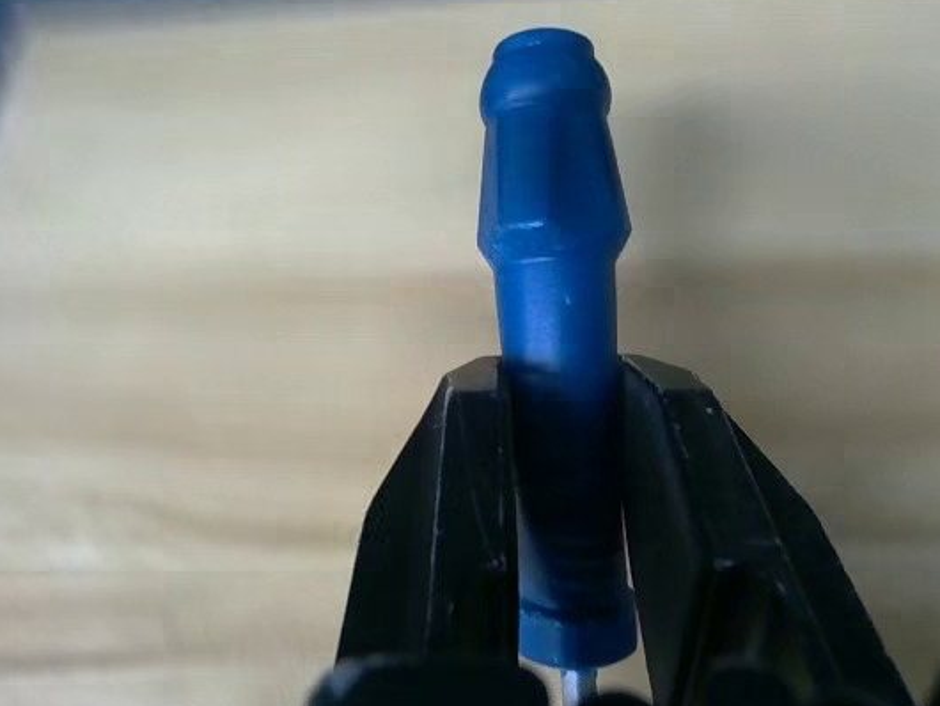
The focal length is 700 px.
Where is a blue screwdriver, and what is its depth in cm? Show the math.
Position in the image: (552, 336)
Edges: (552, 29), (561, 667)
Size in pixels = sqrt((561 - 552)**2 + (667 - 29)**2) = 638 px
Actual size ~ 8.7 cm
Depth = focal length * actual size / size in pixels = 700 * 8.7 / 638 = 9.5 cm
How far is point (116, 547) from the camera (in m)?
0.19
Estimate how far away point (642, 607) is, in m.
0.08
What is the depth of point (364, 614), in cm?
6.1
